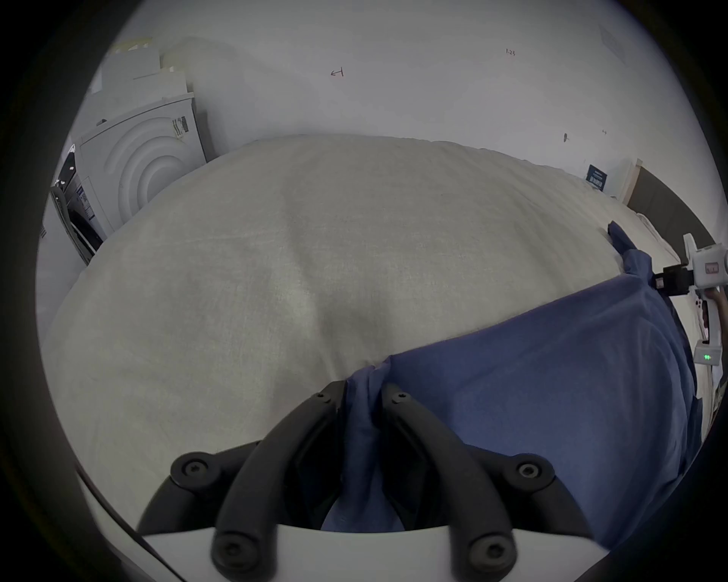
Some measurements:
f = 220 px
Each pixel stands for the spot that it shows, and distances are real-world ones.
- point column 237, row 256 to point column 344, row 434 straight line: 16.0cm
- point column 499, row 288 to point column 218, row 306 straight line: 20.2cm
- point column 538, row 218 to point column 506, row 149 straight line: 71.0cm
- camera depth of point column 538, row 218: 21.9cm
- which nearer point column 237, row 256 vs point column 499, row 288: point column 499, row 288
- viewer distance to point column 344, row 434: 8.0cm
